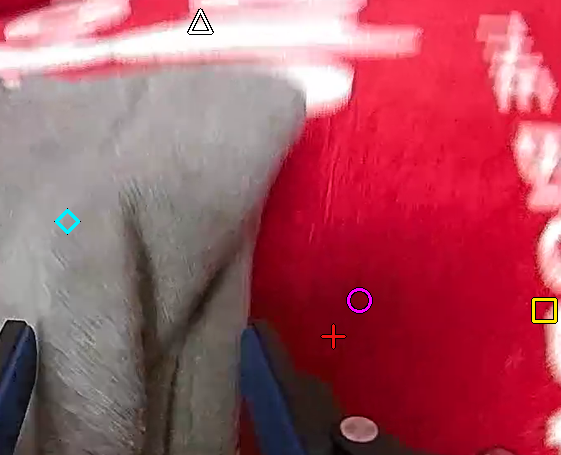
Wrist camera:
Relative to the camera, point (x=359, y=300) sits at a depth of 18.3 cm.
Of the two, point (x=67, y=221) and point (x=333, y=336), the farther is point (x=333, y=336).
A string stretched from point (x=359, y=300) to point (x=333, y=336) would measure 1.7 cm.
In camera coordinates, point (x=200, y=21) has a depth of 34.9 cm.
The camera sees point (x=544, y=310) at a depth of 17.3 cm.
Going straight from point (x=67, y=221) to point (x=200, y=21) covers 25.1 cm.
